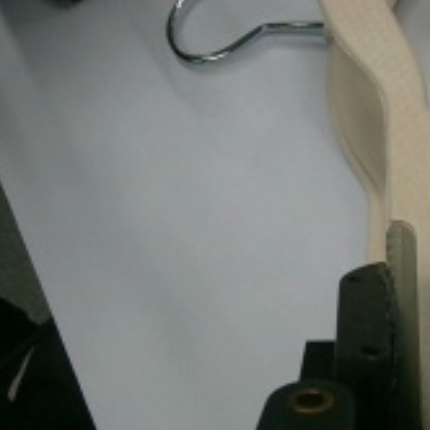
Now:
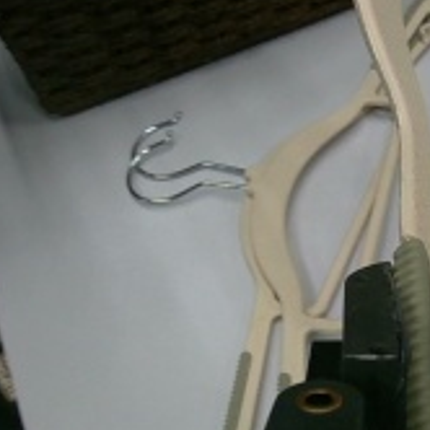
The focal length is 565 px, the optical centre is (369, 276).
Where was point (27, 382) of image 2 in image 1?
[89, 361]
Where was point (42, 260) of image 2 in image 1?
[81, 195]
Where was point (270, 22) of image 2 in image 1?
out of view
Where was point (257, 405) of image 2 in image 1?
hidden
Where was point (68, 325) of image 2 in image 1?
[126, 278]
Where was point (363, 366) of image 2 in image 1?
on the gripper
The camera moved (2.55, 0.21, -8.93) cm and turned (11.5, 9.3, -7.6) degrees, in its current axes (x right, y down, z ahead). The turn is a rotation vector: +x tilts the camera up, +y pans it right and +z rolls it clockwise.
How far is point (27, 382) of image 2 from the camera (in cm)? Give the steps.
Same point in image 1: (89, 361)
Lens distortion: small
Corrected for the turn = (89, 361) rotated by (-11.5, -9.3, 7.6) degrees = (-73, 447)
Parallax in x = -73 − 27 = -100 px
Pixels from centre = -73 − 369 = -442 px
Depth = (focal length × move right − pixels from centre × move ahead) / parallax = (565 × 2.55 − (-442) × (-8.93)) / (-100) = (1440.75 − 3947.06) / (-100) = -2506.31 / (-100) = 25.1 cm
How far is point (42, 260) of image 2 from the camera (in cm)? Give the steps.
Same point in image 1: (81, 195)
Lens distortion: small
Corrected for the turn = (81, 195) rotated by (-11.5, -9.3, 7.6) degrees = (-33, 259)
Parallax in x = -33 − 42 = -75 px
Pixels from centre = -33 − 369 = -402 px
Depth = (focal length × move right − pixels from centre × move ahead) / parallax = (565 × 2.55 − (-402) × (-8.93)) / (-75) = (1440.75 − 3589.86) / (-75) = -2149.11 / (-75) = 28.7 cm
